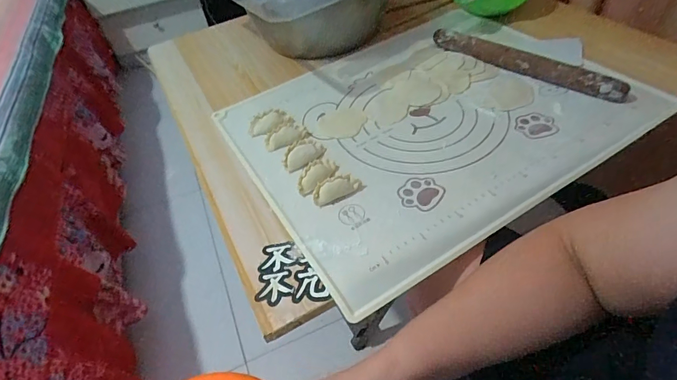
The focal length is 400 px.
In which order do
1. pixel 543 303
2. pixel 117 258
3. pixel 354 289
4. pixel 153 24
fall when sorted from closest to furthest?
pixel 543 303 < pixel 354 289 < pixel 117 258 < pixel 153 24

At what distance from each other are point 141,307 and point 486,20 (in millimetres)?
915

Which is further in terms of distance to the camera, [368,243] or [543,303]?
[368,243]

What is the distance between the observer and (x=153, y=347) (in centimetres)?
97.9

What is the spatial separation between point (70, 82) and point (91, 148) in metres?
0.20

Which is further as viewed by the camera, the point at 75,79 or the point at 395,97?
the point at 75,79

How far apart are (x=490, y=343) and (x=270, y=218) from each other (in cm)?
25.9

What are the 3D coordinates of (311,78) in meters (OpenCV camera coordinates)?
(-0.043, -0.179, 0.640)

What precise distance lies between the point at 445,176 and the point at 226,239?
0.26m

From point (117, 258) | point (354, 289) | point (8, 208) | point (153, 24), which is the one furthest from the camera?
point (153, 24)

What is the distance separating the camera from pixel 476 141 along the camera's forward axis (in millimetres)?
498

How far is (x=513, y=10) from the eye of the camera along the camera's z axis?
719 millimetres

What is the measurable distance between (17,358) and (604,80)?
2.869 feet

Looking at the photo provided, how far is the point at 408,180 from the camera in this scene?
46.8 centimetres

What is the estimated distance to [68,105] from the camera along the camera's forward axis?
1085 millimetres

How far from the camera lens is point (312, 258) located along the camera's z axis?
0.41m

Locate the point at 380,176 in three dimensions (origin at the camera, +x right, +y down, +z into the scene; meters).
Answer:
(0.051, -0.017, 0.479)

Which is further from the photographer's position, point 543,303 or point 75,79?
point 75,79

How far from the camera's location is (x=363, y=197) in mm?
456

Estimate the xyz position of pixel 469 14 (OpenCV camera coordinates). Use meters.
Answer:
(0.234, -0.313, 0.712)

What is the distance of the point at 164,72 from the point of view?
0.70 meters

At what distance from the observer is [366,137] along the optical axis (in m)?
0.53

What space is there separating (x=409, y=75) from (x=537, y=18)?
29.9 cm
